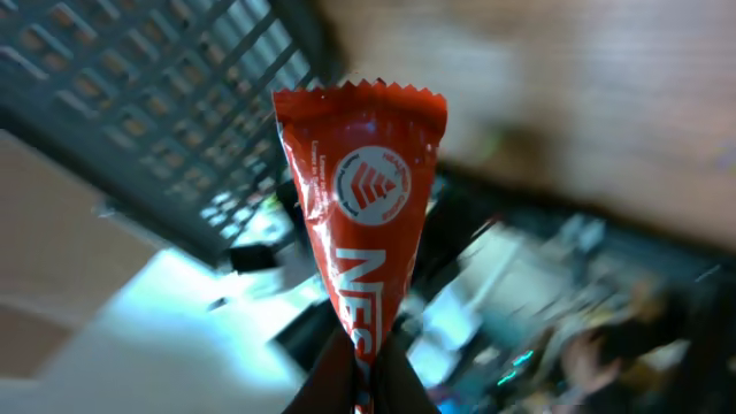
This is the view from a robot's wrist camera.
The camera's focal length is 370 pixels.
**what is distance of the red sachet located at (367, 219) to the camera
[A] 76 millimeters
[B] 120 millimeters**
[A]

**At what distance from the camera does the spot at (225, 224) appear?
[A] 212 millimeters
[B] 385 millimeters**
[B]

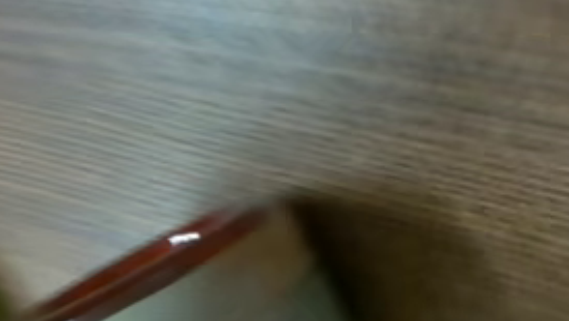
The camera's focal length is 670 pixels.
**what is distance of the spot at (32, 59) to the camera
[A] 772 millimeters
[B] 188 millimeters
[C] 381 millimeters
[D] 92 millimeters**
[B]

**At what distance from the camera does the spot at (410, 224) appear?
[A] 290 millimeters
[B] 39 millimeters
[C] 148 millimeters
[D] 76 millimeters**
[C]

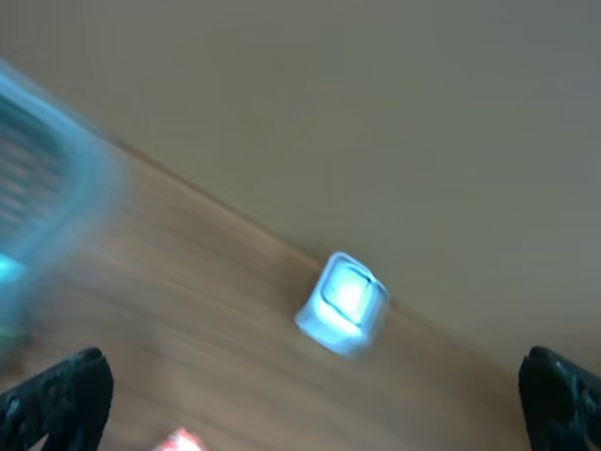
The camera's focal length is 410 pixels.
**what is distance of the white scanner located at (344, 301) to the camera
[A] 650 millimeters
[B] 400 millimeters**
[A]

**At what distance from the camera does the spot at (267, 269) appear?
[A] 353 millimeters
[B] 179 millimeters
[C] 692 millimeters
[D] 91 millimeters**
[C]

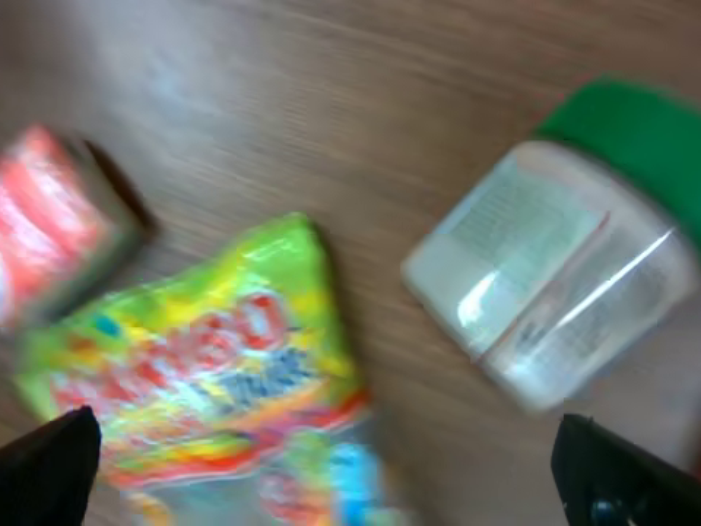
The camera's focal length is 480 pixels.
**what is distance of the Haribo bag located at (215, 395) to the camera
[A] 179 millimeters
[B] 351 millimeters**
[A]

**At what distance from the camera does the small Kleenex pack located at (25, 241) appear?
[A] 112 millimeters
[B] 183 millimeters**
[B]

